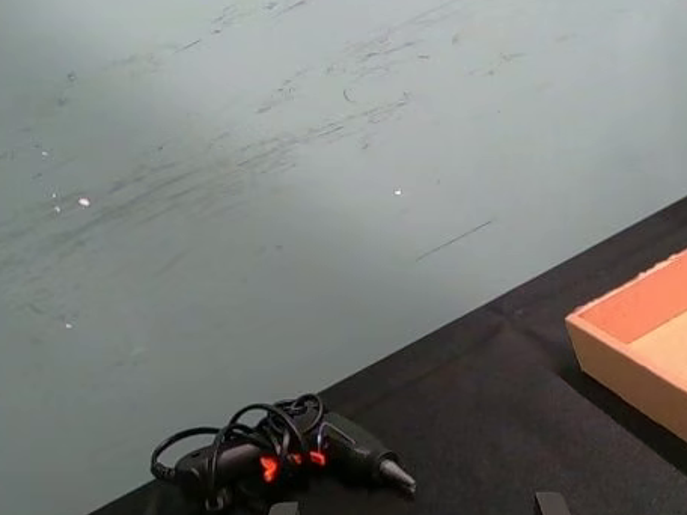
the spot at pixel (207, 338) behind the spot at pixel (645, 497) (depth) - 18 inches
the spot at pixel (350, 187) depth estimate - 28 inches
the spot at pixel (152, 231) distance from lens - 26 inches
